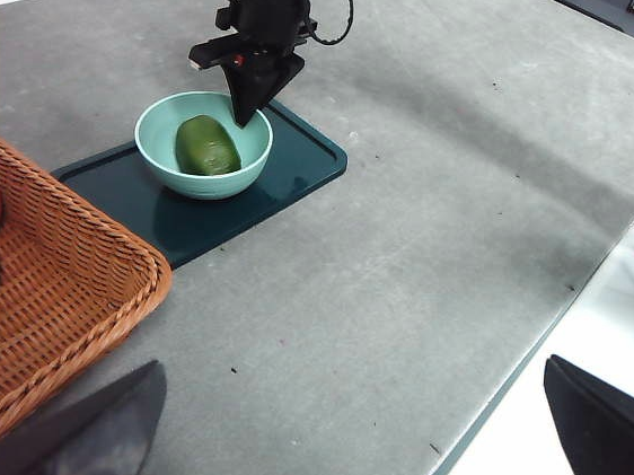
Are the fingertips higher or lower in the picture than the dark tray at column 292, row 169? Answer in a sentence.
In the picture, the fingertips appear lower than the dark tray at column 292, row 169.
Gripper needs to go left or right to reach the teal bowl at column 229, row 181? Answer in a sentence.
I'd say left.
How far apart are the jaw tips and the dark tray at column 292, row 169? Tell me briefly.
About 44.3cm straight-line.
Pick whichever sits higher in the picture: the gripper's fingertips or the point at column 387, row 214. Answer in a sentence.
In the picture, the point at column 387, row 214 appears higher than the gripper's fingertips.
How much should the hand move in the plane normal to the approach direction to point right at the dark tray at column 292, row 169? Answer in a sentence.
To line the gripper up with the dark tray at column 292, row 169 in its own frame, it should move 7.0cm to the left and 4.1cm down.
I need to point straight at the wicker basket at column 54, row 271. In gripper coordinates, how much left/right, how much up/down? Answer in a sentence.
It's 25.0cm to the left and 9.5cm down in the gripper's frame.
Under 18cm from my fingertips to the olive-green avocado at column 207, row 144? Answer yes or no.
No
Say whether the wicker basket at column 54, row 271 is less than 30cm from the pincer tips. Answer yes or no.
No
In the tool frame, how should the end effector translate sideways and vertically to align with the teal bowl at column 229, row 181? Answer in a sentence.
Aligning the claw with the teal bowl at column 229, row 181 in gripper coordinates takes 11.7cm to the left and 3.4cm down.
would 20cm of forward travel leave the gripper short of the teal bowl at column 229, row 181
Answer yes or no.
Yes
